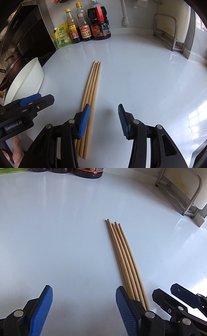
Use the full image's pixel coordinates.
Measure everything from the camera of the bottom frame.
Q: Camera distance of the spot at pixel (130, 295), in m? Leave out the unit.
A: 0.176
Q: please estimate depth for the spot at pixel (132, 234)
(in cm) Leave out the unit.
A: 25.9
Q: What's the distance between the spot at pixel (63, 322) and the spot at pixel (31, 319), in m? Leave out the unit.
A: 0.076
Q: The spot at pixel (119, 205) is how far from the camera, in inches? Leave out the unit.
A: 12.4
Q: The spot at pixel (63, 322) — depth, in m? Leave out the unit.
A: 0.132
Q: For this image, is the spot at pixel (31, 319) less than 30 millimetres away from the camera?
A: no
